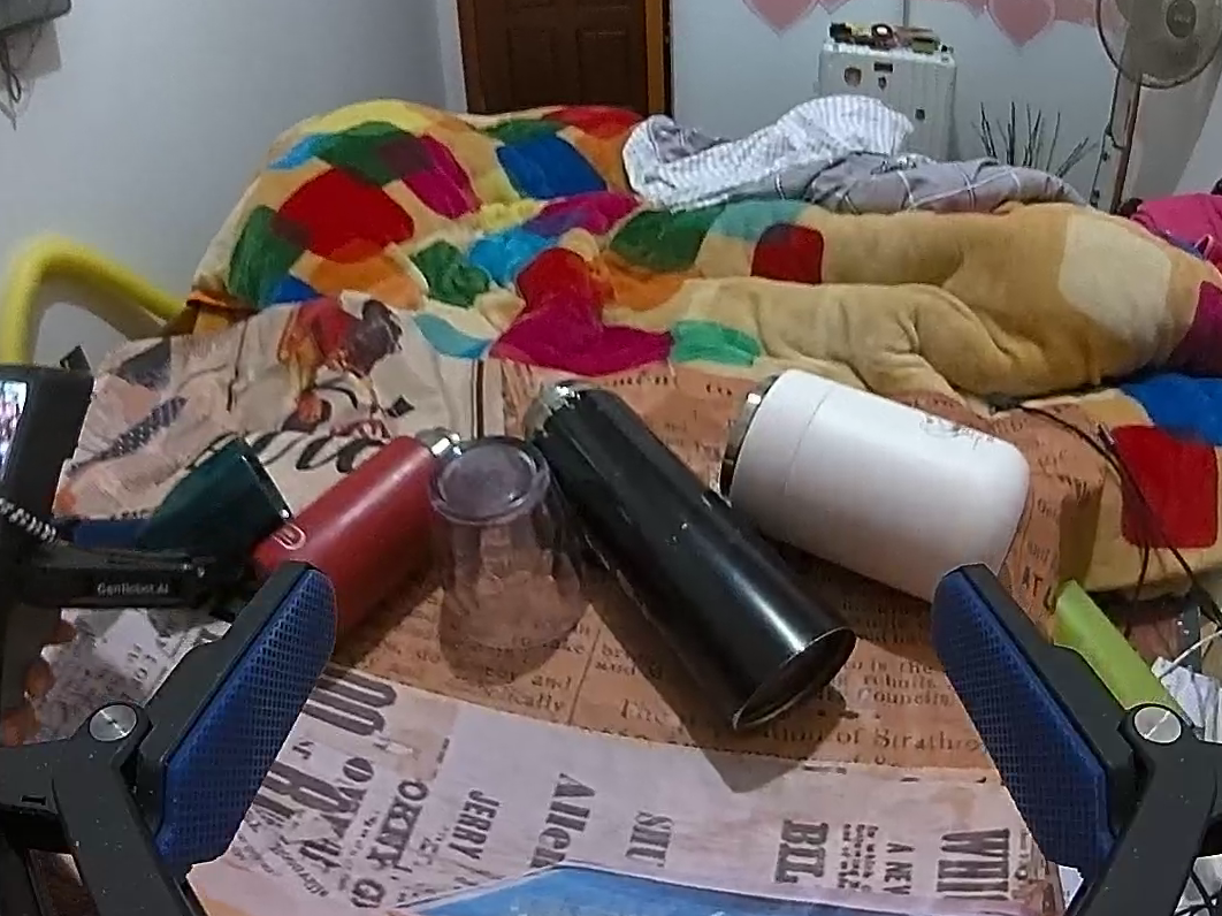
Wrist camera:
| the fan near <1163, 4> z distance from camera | 112.1 centimetres |
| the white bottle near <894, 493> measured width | 7.8 centimetres |
